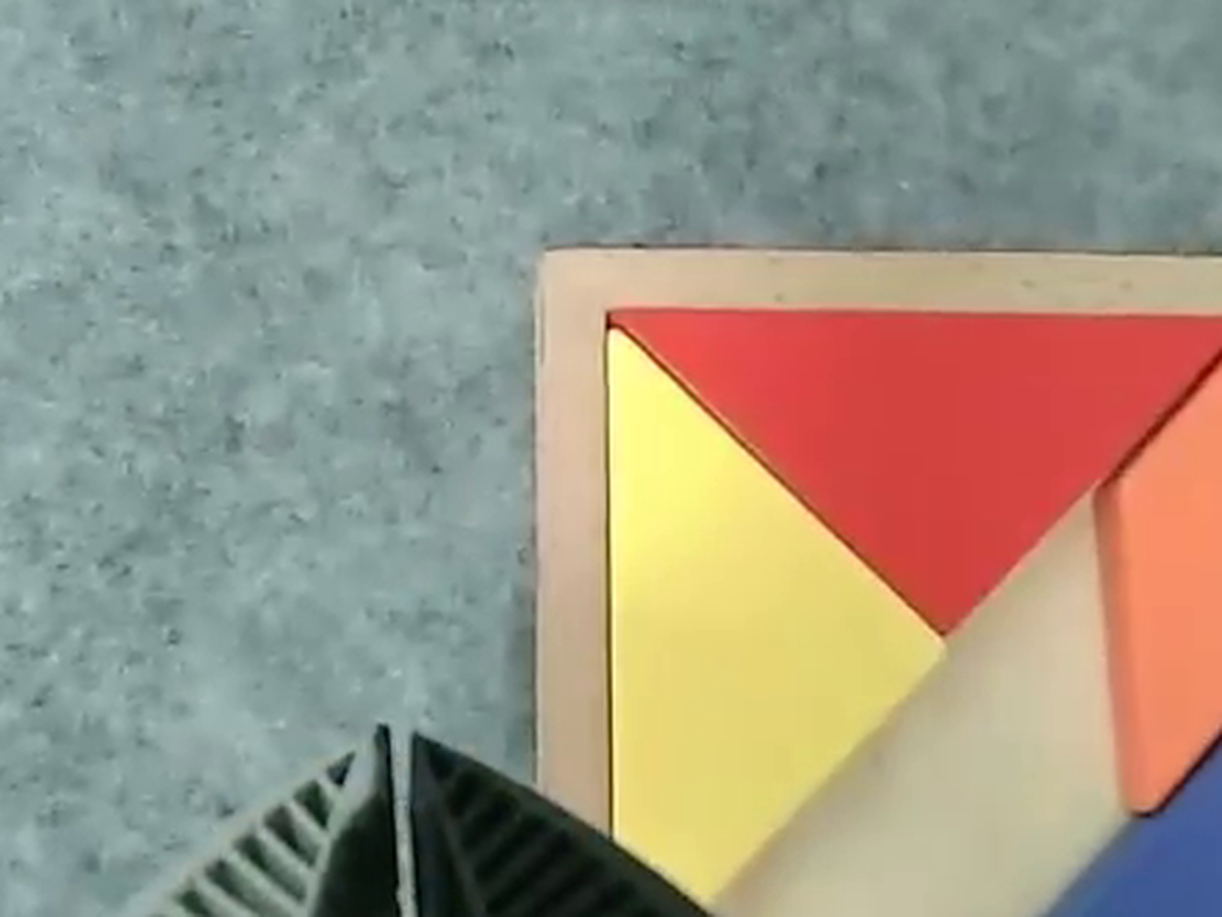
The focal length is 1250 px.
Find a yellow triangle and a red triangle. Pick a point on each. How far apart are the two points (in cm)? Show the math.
Yellow triangle: pixel (760, 646), depth ≈ 17.9 cm
Red triangle: pixel (937, 433), depth ≈ 18.5 cm
Difference across the image ≈ 4.1 cm
Depth difference = 18.5 − 17.9 = 0.6 cm
Distance = √(difference across the image² + depth difference²) = √(4.1² + 0.6²) = 4.1 cm
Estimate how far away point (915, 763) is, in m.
0.185
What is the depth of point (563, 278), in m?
0.188
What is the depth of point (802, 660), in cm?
17.9
